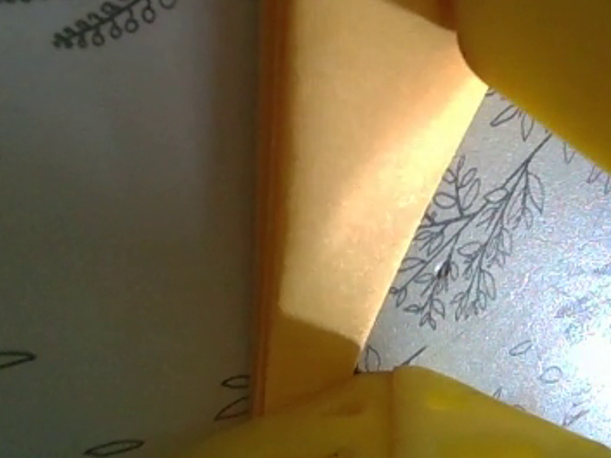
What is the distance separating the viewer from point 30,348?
0.068 meters

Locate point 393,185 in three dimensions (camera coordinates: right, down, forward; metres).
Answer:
(0.011, -0.005, 0.081)

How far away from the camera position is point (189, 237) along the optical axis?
2.86 inches

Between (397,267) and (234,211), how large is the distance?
0.024m

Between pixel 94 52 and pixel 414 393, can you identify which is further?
pixel 414 393

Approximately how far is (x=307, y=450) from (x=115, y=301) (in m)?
0.025

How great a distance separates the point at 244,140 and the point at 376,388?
1.40 inches

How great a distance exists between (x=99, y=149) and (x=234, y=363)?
1.20 inches

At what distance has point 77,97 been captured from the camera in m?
0.062

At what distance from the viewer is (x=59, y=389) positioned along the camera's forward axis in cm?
7.2

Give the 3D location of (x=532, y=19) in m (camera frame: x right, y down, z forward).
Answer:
(0.020, -0.019, 0.057)

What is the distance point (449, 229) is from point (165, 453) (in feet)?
0.146

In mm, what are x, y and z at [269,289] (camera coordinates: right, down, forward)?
(-4, 7, 78)

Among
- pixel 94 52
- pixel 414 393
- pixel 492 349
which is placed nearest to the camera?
pixel 94 52

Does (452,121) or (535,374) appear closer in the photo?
(452,121)

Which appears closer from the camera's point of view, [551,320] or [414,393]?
[414,393]

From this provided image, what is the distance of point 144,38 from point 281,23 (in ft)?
0.044

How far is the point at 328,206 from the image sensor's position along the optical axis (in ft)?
0.252

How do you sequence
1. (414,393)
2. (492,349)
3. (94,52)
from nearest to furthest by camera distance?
(94,52) → (414,393) → (492,349)

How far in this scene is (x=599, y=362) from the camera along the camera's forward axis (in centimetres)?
12.4

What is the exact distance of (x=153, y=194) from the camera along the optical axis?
0.226 feet

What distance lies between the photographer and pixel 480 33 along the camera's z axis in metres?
0.064

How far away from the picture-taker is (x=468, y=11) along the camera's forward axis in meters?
0.065
